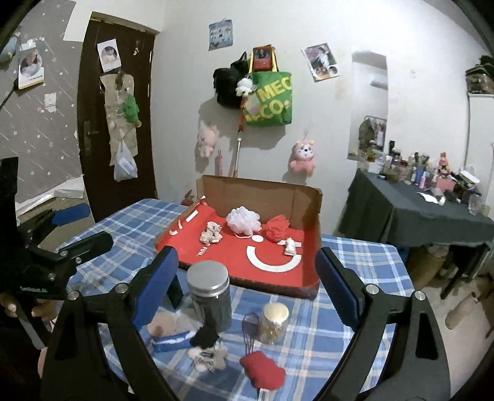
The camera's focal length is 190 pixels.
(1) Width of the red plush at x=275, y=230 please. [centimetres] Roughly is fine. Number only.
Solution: 7
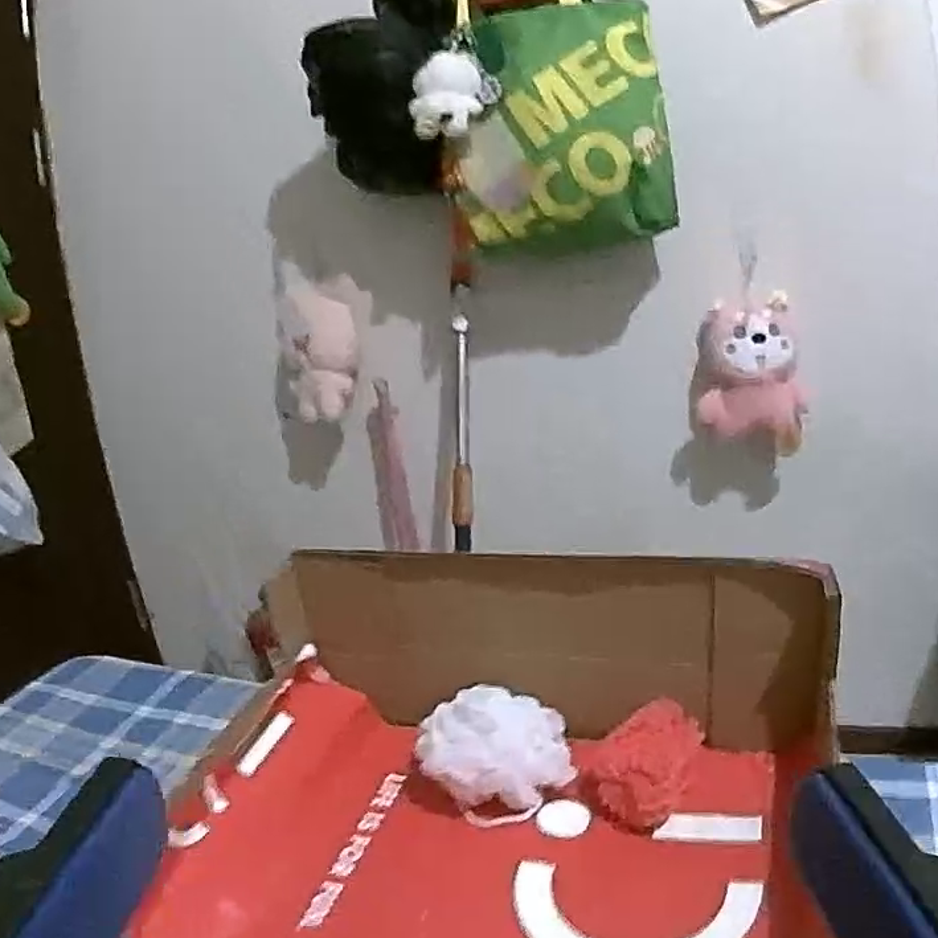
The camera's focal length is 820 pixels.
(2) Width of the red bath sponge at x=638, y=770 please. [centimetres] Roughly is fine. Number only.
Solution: 8
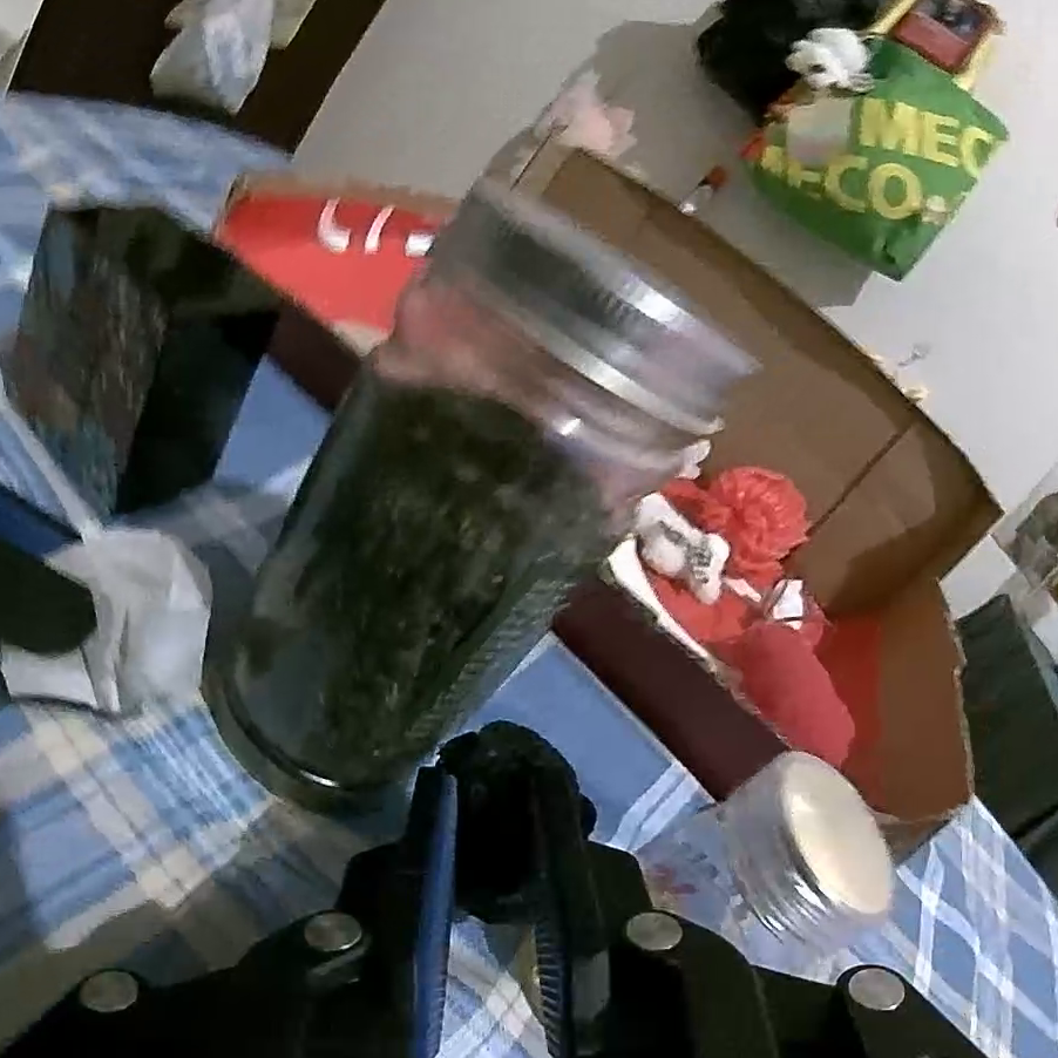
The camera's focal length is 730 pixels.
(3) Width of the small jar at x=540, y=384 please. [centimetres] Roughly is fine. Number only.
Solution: 5
